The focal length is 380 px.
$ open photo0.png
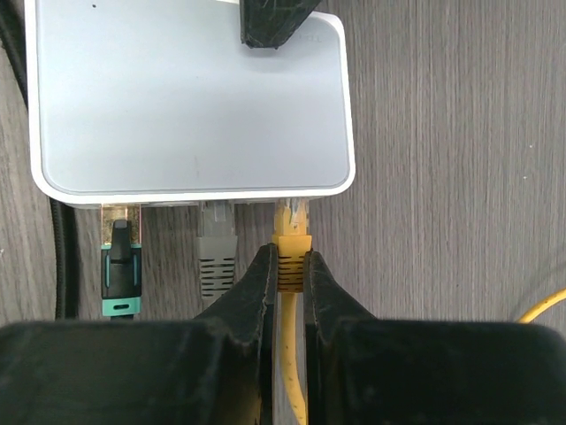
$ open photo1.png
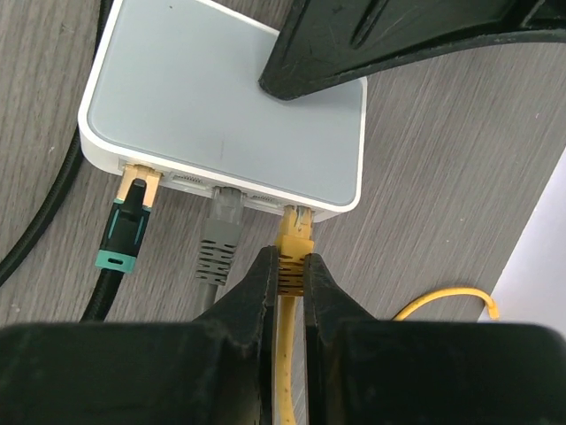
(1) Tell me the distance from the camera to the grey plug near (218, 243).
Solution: about 5 in
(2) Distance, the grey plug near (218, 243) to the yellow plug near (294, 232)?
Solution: about 1 in
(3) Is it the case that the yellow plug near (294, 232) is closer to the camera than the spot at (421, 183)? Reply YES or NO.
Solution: YES
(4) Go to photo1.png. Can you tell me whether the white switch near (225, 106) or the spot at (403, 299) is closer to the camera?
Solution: the white switch near (225, 106)
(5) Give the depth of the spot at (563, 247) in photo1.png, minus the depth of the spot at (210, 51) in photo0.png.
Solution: 9 in
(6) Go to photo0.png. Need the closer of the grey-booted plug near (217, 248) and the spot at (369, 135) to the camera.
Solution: the grey-booted plug near (217, 248)
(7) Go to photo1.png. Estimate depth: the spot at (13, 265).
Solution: about 6 in
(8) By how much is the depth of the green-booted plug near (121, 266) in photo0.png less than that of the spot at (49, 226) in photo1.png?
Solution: 2 in
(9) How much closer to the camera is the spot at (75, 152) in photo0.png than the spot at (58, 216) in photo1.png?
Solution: 2 in
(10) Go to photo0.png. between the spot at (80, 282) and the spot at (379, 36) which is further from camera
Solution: the spot at (379, 36)
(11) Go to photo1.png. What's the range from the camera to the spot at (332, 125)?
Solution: about 6 in
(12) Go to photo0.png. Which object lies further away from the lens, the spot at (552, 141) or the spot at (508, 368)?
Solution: the spot at (552, 141)
